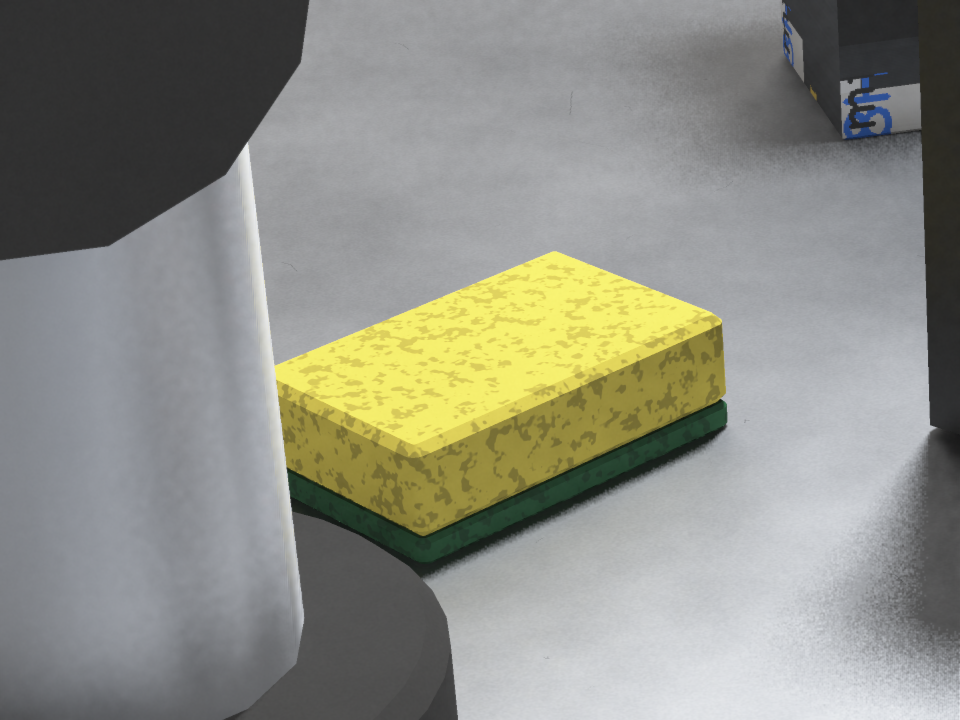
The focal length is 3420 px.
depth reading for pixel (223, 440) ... 564 millimeters
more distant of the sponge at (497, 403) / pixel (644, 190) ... Pixel (644, 190)
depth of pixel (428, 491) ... 691 millimeters
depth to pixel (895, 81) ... 883 millimeters
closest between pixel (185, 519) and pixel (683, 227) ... Pixel (185, 519)
